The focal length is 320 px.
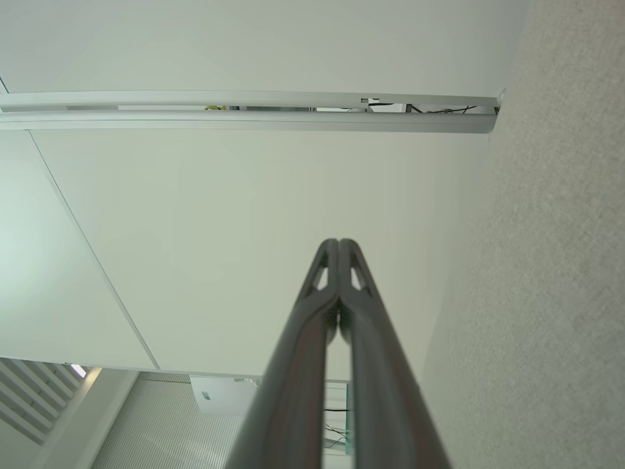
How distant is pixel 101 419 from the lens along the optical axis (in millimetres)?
2993

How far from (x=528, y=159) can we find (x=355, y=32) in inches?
17.42

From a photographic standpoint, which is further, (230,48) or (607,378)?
(230,48)

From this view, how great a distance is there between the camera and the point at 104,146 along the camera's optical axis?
77.9 centimetres

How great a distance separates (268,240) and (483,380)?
2.072 ft

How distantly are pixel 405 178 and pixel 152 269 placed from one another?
0.776 metres

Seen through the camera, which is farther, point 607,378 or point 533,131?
point 533,131

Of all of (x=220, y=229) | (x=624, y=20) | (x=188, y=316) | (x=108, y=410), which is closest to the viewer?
(x=624, y=20)

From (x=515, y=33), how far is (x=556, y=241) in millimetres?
495

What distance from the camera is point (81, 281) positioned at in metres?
1.078

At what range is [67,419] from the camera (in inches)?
109.18

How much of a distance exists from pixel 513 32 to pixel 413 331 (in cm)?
81.4

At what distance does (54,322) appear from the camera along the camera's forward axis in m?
1.244

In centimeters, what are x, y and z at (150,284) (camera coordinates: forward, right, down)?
(103.8, -50.0, 15.5)

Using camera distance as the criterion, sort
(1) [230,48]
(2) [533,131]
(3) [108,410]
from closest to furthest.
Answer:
1. (2) [533,131]
2. (1) [230,48]
3. (3) [108,410]

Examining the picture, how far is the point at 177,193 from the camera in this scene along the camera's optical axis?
82.2cm

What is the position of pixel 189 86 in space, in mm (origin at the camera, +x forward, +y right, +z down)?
(667, -248, -301)

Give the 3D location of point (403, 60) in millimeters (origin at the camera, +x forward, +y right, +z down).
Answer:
(567, 165, -318)

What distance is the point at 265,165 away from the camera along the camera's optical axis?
0.742m

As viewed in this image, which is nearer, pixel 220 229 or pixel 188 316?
pixel 220 229

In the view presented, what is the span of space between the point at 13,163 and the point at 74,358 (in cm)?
86.2

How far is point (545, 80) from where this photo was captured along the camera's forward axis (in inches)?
8.79

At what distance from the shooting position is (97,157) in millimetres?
799
